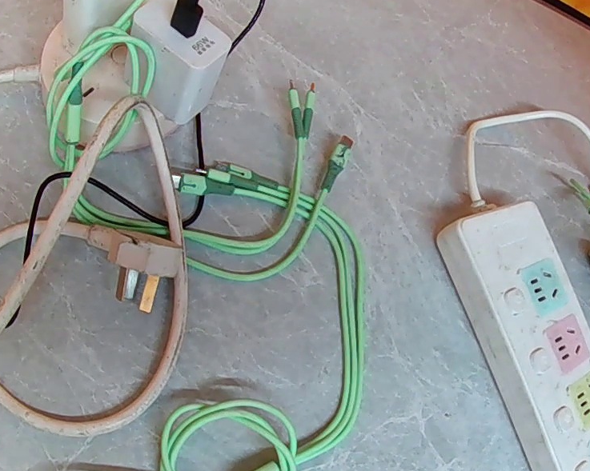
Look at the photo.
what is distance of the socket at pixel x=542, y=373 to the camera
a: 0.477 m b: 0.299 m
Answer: b: 0.299 m
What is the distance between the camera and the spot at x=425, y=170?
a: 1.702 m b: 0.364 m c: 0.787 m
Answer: b: 0.364 m
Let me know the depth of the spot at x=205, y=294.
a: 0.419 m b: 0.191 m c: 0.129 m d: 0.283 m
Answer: d: 0.283 m
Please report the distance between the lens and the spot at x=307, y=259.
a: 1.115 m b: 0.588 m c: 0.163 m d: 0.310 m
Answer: d: 0.310 m
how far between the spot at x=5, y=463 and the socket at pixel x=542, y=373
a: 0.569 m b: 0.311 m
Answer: b: 0.311 m
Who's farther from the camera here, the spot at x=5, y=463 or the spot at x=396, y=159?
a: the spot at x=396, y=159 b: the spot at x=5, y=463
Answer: a: the spot at x=396, y=159
